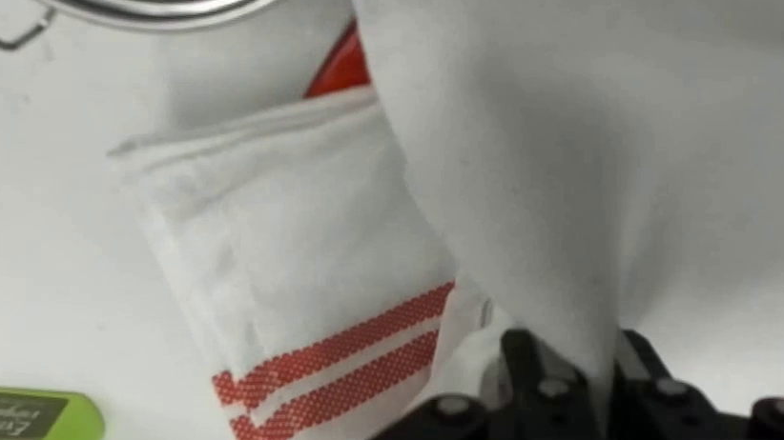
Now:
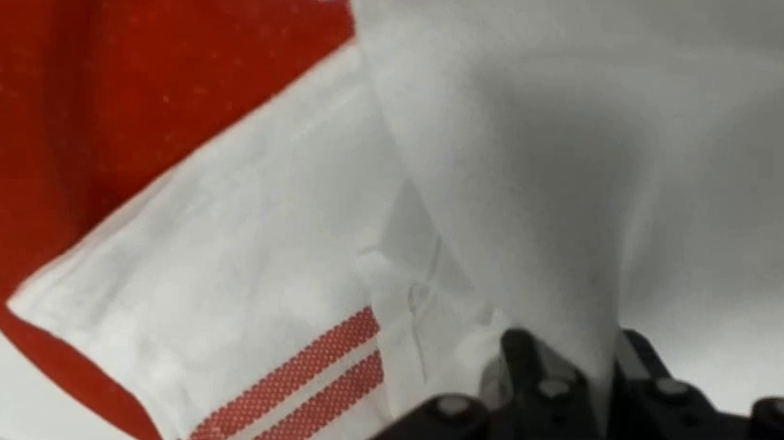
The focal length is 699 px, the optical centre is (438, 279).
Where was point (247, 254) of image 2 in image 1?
hidden
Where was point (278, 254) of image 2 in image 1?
hidden
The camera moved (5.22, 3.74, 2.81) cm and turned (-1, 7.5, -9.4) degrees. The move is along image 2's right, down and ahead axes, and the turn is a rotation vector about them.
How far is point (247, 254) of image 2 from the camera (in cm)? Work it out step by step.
Match in image 1: hidden, so can't triangulate
Estimated depth ≈ 19.1 cm
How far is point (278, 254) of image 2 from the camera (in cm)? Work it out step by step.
Match in image 1: hidden, so can't triangulate
Estimated depth ≈ 19.0 cm
